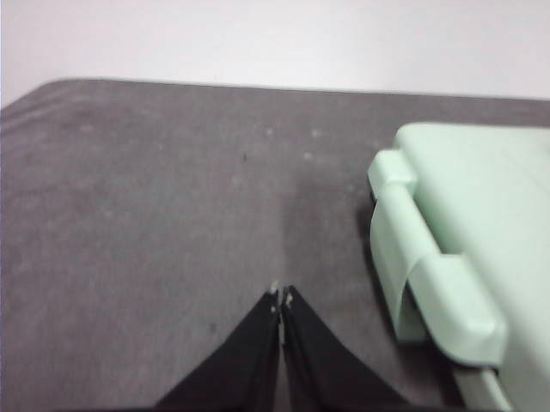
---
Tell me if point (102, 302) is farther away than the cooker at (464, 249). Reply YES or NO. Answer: YES
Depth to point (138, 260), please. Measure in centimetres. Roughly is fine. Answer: approx. 30 cm
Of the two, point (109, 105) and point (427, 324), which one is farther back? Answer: point (109, 105)
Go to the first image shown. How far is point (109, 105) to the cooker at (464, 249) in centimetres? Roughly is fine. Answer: approx. 54 cm
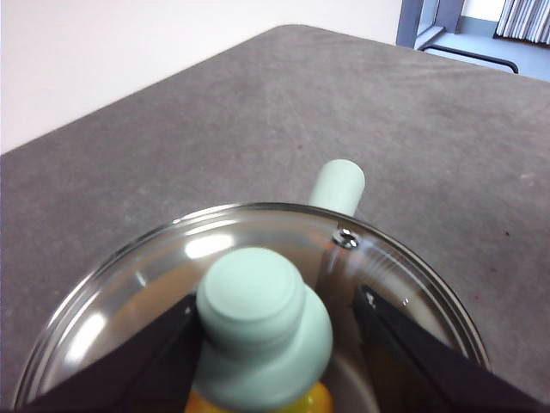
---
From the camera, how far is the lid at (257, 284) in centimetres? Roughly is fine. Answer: approx. 11 cm
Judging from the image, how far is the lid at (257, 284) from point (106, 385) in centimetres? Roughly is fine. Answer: approx. 4 cm
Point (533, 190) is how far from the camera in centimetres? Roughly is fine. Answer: approx. 43 cm
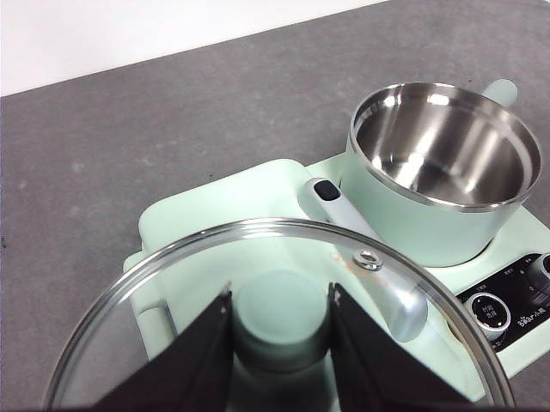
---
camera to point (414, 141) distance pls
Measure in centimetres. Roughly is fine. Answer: approx. 41 cm
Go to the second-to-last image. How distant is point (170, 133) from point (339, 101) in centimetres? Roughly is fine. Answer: approx. 24 cm
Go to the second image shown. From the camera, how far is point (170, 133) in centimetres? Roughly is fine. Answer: approx. 51 cm
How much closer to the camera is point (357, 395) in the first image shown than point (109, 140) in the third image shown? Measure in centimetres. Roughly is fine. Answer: 45 cm
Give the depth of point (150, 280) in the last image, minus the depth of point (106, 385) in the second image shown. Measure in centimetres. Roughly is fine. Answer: 9 cm
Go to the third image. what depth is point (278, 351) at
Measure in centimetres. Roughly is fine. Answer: approx. 9 cm
